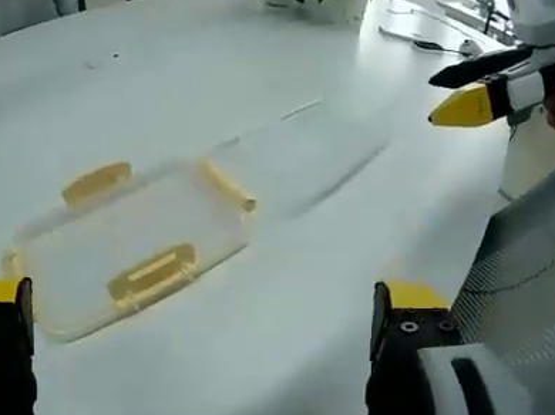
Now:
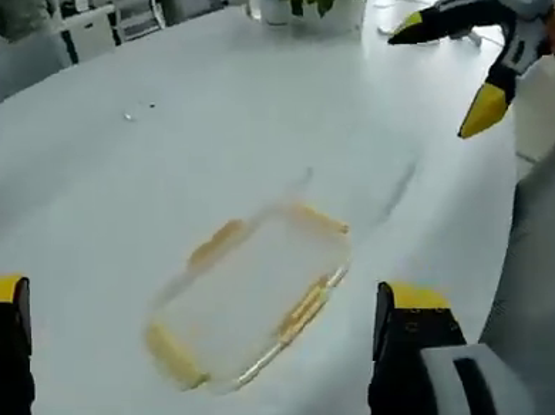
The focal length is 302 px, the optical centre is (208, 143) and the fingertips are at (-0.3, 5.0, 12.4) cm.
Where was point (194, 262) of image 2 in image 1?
[71, 199]
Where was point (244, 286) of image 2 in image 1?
[112, 237]
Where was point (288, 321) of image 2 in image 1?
[122, 284]
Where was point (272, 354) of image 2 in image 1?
[112, 317]
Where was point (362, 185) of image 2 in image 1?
[297, 168]
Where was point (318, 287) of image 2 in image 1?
[174, 255]
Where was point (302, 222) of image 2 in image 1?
[204, 186]
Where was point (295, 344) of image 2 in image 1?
[143, 315]
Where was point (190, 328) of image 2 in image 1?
[44, 267]
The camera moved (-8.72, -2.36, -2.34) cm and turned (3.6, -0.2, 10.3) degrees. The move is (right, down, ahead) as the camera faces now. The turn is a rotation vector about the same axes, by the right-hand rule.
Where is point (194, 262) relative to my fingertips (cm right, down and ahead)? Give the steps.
Match in image 1: (71, 199)
Lens distortion: too large to triangulate
Depth by eye ≈ 24.4 cm
Right of the camera ≈ -1.2 cm
Down from the camera ≈ 10.1 cm
Offset = (right, down, depth) - fingertips = (-1.2, 10.1, 24.4) - (-0.3, 5.0, 12.4) = (-0.9, 5.1, 12.0) cm
Between the fingers? no
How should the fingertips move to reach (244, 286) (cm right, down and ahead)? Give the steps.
Match in image 1: (112, 237)
Lens distortion: significant, but it mostly cancels in the depth
Without the rotation = (112, 237) rotated by (-3.6, 0.2, -10.3) degrees = (131, 274)
Disparity in x = 131 - 244 = -113 px
Pixels from centre = 131 - 208 = -77 px
Depth = (focal length × move right - pixels from centre × move ahead) / disparity = (302 × (-8.72) - (-77) × (-2.34)) / (-113) = (-2633.44 - 180.18) / (-113) = -2813.62 / (-113) = 24.9 cm
Right of the camera ≈ 3.2 cm
Down from the camera ≈ 12.9 cm
Offset = (right, down, depth) - fingertips = (3.2, 12.9, 24.9) - (-0.3, 5.0, 12.4) = (3.5, 7.9, 12.5) cm
Between the fingers? no
